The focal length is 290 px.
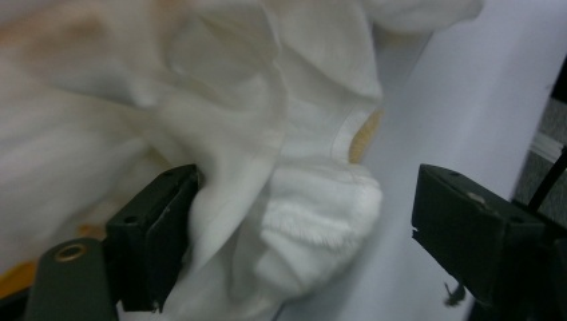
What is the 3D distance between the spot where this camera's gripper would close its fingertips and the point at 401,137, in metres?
0.063

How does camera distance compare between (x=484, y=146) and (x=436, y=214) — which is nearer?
(x=436, y=214)

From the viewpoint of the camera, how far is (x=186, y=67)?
99 millimetres

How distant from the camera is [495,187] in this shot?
0.142 meters

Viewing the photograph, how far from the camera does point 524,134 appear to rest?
157 mm

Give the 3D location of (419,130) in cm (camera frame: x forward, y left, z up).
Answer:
(14.9, -7.1, 1.5)

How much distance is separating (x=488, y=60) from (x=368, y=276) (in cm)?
15.3

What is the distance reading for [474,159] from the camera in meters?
0.147

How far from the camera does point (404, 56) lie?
169 mm

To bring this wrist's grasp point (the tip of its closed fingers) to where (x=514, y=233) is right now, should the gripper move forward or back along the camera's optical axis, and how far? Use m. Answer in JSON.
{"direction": "back", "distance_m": 0.055}

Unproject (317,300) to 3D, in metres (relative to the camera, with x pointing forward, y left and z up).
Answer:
(0.103, -0.013, -0.050)

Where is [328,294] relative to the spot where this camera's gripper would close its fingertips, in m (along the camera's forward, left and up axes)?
(0.003, -0.008, -0.047)

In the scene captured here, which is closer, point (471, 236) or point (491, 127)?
point (471, 236)

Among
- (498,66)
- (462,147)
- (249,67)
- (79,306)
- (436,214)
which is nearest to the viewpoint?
(79,306)

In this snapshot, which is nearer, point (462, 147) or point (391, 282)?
point (391, 282)

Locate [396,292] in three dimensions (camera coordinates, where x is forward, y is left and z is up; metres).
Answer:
(0.117, -0.047, -0.054)

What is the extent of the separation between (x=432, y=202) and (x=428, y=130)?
0.272 feet

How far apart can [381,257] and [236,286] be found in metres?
0.063

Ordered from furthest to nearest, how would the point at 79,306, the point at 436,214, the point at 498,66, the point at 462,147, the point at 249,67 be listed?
the point at 498,66, the point at 462,147, the point at 249,67, the point at 436,214, the point at 79,306

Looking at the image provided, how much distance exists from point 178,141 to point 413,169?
10.8 cm

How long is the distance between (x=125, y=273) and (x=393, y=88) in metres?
0.149

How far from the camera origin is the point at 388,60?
165mm

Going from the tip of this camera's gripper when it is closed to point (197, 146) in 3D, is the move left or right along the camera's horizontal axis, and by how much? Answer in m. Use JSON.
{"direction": "left", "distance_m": 0.039}

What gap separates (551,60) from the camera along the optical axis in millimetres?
182

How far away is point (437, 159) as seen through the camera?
0.474 feet

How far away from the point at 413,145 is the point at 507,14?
0.439ft

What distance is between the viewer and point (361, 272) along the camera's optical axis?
0.390 ft
